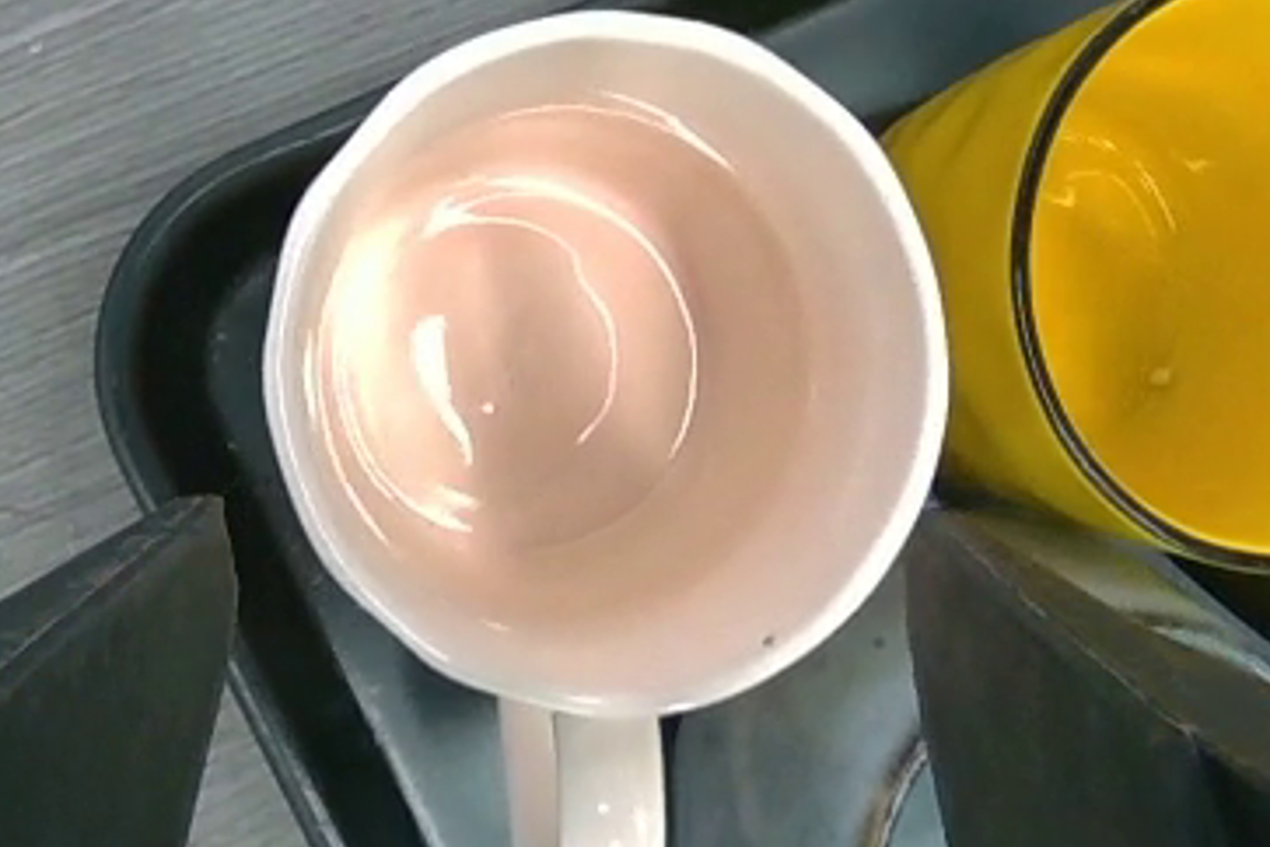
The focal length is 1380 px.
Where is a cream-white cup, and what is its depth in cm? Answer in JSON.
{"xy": [596, 197], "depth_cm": 23.8}
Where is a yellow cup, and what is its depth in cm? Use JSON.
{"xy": [1233, 215], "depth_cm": 25.7}
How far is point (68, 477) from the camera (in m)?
0.24
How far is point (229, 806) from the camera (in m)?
0.25
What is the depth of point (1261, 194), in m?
0.25
